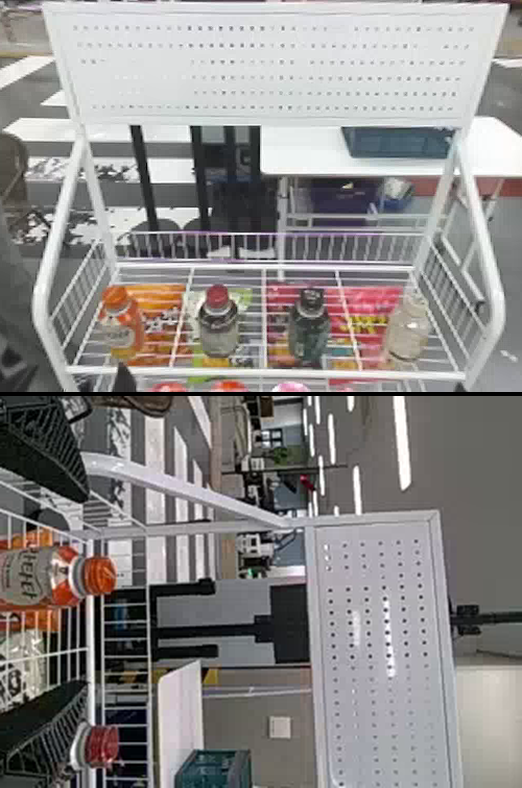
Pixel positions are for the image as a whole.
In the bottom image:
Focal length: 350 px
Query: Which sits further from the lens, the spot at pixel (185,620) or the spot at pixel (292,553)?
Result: The spot at pixel (292,553) is further.
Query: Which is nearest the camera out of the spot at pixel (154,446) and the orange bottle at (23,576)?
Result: the orange bottle at (23,576)
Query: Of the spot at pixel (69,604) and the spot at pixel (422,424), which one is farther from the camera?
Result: The spot at pixel (422,424) is the more distant one.
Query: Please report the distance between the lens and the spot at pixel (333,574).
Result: It's about 0.52 m away.
